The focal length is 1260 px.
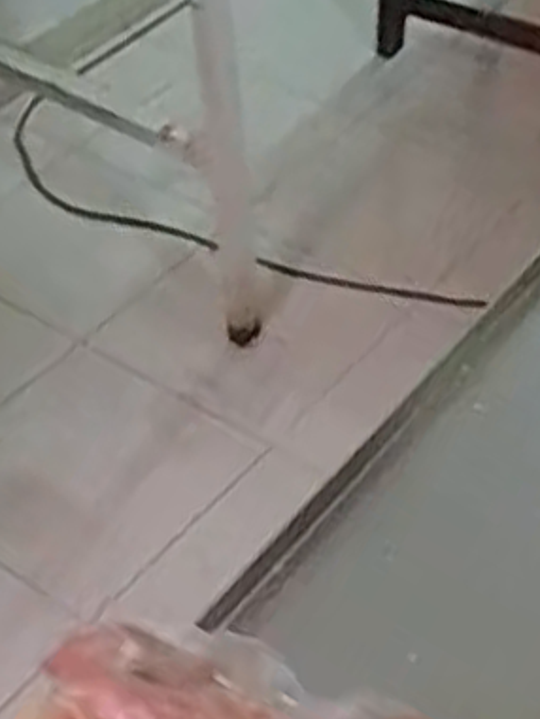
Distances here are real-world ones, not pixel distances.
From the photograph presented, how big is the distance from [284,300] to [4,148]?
2.007ft

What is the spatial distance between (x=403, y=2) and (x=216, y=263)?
0.670m

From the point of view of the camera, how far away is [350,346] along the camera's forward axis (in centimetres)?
203.0

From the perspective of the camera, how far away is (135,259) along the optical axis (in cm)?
208.8

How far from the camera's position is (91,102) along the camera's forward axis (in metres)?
1.834

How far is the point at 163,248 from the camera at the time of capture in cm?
209.6

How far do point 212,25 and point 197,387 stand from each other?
1.854ft

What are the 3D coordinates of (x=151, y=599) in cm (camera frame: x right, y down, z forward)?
(-16.0, 32.6, 169.7)

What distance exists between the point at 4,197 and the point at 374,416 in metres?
0.771

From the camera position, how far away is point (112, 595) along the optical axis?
5.488 ft

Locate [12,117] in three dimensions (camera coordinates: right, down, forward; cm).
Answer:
(-46.2, -43.1, 229.8)

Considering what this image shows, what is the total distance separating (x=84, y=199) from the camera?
7.552 ft

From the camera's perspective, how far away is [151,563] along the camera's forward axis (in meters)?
1.712

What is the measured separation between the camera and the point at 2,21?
2.203 metres

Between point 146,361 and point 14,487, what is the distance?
29.7 centimetres

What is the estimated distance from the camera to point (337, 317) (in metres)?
2.075

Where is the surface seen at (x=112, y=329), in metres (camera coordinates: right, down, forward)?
(-0.253, -0.047, 2.034)
